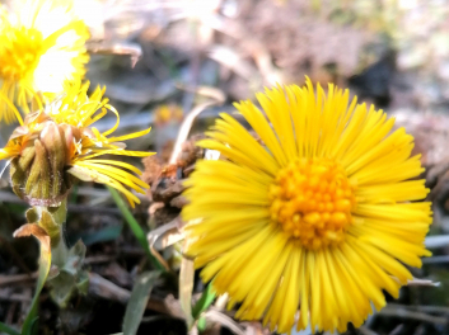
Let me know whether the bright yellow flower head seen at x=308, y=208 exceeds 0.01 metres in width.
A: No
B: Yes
B
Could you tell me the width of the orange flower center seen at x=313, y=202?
0.010 metres
